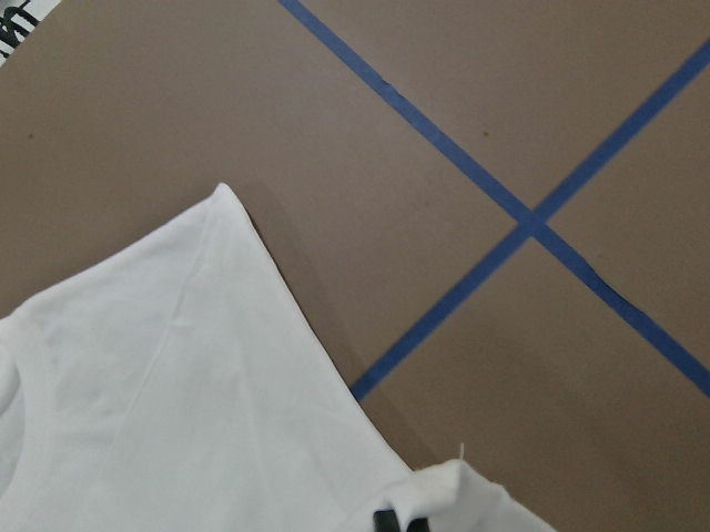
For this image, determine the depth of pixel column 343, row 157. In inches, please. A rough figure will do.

~13 inches

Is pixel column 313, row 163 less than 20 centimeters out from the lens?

no

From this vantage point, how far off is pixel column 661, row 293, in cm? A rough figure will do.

~27 centimeters

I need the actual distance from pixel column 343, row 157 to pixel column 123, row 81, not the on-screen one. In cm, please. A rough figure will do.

~19 centimeters

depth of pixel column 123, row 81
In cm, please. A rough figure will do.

~39 centimeters

